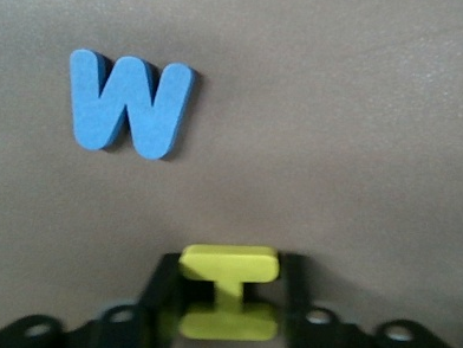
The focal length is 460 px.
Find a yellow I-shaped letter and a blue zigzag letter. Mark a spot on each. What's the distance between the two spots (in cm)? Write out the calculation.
Yellow I-shaped letter: at (230, 266), depth ≈ 14.6 cm
Blue zigzag letter: at (99, 104), depth ≈ 14.4 cm
Offset in the image plane ≈ 6.6 cm
Depth offset = 14.6 - 14.4 = 0.2 cm
Straight-line distance = sqrt(offset in the image plane^2 + depth offset^2) = sqrt(6.6^2 + 0.2^2) = 6.6 cm
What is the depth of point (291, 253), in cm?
15.5
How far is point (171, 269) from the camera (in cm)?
14.7
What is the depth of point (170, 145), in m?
0.145
